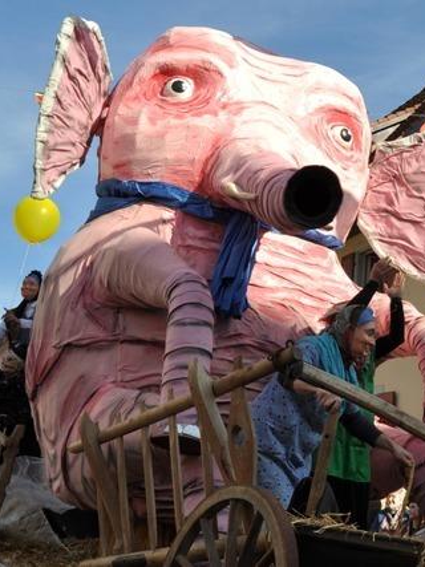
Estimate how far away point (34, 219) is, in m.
6.551
